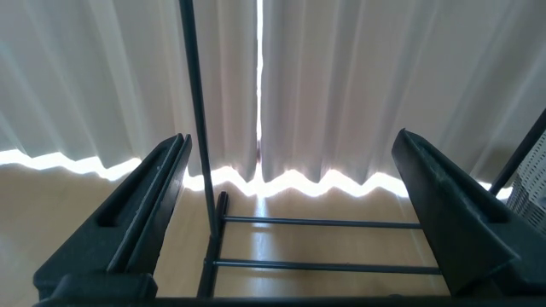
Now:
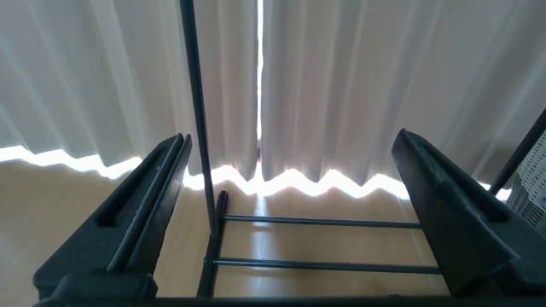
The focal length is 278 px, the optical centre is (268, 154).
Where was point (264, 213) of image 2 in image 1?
[265, 214]
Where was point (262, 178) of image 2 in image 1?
[262, 179]
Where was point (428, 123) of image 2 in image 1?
[428, 123]
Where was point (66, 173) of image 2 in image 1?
[65, 176]
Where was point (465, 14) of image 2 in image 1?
[464, 14]
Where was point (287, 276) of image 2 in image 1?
[288, 277]
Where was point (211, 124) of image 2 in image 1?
[210, 125]
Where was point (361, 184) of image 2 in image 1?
[361, 183]
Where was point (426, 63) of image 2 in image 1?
[426, 63]
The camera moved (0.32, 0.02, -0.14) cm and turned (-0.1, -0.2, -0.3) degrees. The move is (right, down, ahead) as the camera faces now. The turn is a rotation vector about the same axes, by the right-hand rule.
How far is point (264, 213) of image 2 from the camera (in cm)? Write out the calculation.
Same point in image 1: (265, 214)
Lens distortion: small
With the camera's turn undone = (265, 214) rotated by (0.1, 0.2, 0.3) degrees = (266, 213)
Shift in x = 266 - 264 = 2 px, too small to triangulate
Depth ≈ 96.5 cm
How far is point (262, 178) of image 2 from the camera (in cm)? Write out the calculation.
Same point in image 1: (262, 179)
Lens distortion: small
With the camera's turn undone = (262, 179) rotated by (0.1, 0.2, 0.3) degrees = (263, 178)
Shift in x = 263 - 262 = 1 px, too small to triangulate
Depth ≈ 107.1 cm
